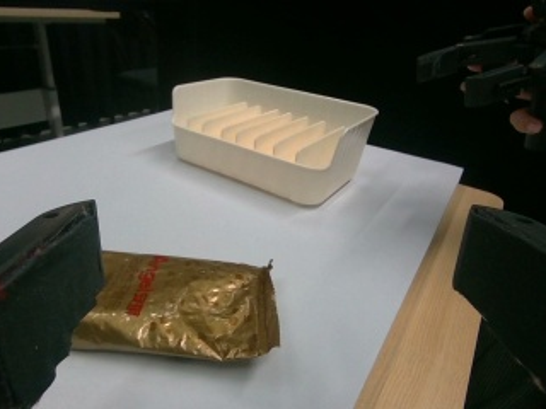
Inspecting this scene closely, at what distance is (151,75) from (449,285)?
1837mm

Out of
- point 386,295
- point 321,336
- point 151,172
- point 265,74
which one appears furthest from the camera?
point 265,74

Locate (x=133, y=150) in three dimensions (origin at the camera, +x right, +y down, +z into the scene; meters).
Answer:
(-0.195, -0.075, 0.505)

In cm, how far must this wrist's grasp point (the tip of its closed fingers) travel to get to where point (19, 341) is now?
7.2

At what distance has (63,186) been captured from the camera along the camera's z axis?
39.6cm

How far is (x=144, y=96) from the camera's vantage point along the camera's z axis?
2742 millimetres

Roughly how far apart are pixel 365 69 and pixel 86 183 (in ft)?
2.722

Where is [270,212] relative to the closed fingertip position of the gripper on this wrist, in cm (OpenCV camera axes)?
(-0.4, 0.1, 28.4)

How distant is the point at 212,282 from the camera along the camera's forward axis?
25.4 cm

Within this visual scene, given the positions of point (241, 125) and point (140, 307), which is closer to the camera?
point (140, 307)

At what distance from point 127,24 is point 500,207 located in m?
1.718

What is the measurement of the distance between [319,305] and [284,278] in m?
0.038

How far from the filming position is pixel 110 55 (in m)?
2.412

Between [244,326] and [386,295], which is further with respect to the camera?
[386,295]

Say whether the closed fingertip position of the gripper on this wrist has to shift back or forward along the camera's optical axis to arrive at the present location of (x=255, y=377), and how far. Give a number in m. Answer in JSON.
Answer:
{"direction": "forward", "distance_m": 0.107}

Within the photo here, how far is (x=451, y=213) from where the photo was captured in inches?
18.99

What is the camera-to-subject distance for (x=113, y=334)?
0.211 m

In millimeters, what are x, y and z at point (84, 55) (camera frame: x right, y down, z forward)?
(-1206, -957, 2273)

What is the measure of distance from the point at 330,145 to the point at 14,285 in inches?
16.43

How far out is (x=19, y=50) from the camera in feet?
5.353

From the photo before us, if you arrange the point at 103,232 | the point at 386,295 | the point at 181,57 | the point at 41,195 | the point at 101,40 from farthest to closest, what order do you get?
the point at 101,40 → the point at 181,57 → the point at 41,195 → the point at 103,232 → the point at 386,295

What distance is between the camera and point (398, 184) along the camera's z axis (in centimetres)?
49.9

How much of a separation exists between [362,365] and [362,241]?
5.87 inches

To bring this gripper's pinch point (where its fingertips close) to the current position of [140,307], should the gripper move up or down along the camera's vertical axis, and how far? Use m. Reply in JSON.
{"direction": "down", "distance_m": 0.056}

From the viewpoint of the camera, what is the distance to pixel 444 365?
0.272 m

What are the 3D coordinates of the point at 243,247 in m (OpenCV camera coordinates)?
(-0.027, 0.039, 0.335)
